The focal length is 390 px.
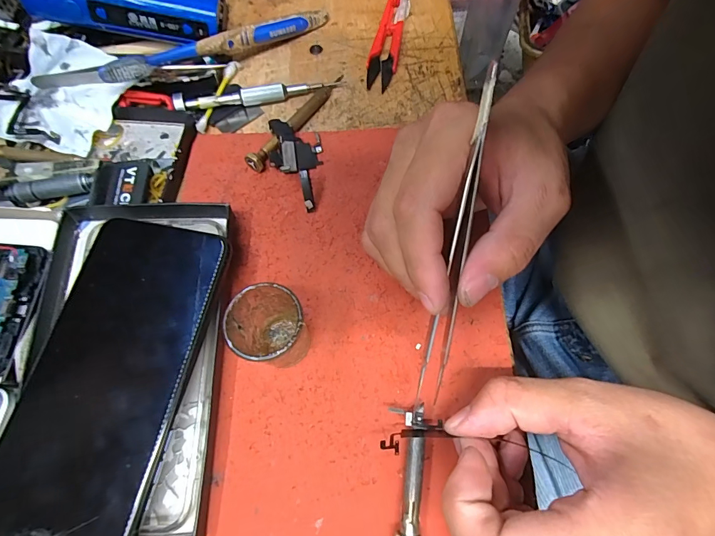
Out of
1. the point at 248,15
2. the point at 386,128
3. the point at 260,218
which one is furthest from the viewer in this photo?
the point at 248,15

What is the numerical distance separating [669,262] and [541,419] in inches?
7.98

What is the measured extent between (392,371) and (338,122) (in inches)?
7.42

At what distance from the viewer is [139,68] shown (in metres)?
0.264

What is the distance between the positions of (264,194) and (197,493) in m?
0.177

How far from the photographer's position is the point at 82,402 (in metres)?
0.183

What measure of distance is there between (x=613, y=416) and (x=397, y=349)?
102 mm

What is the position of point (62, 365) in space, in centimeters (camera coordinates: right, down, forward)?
(-14.5, 4.8, 18.9)

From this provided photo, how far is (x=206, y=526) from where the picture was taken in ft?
0.607

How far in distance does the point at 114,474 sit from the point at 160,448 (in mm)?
21

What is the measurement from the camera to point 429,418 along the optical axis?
0.658 ft

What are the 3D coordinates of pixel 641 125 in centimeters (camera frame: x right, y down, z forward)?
(20.3, -10.2, 27.5)

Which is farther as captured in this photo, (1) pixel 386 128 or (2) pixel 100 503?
(1) pixel 386 128

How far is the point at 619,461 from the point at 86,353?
23.6cm

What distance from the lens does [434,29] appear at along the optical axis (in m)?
0.325

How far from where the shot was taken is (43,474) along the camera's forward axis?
17.4 cm

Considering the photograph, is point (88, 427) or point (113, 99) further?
point (113, 99)

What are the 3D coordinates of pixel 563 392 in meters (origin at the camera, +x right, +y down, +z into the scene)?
(0.088, 0.053, 0.165)

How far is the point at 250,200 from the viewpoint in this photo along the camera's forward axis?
0.854 ft

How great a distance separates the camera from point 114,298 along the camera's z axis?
201 mm

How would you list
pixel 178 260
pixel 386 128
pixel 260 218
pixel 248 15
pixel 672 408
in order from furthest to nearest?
pixel 248 15 → pixel 386 128 → pixel 260 218 → pixel 178 260 → pixel 672 408

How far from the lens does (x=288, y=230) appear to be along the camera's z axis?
0.251 meters

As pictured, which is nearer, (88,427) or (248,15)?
(88,427)
